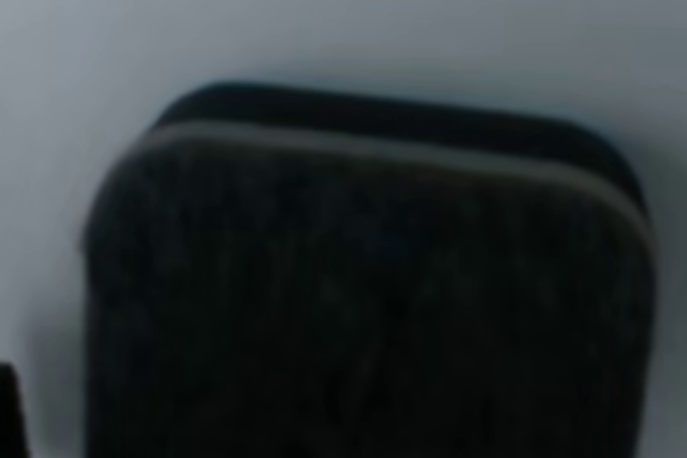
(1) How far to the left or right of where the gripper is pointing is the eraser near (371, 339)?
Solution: Left by 1.0 cm
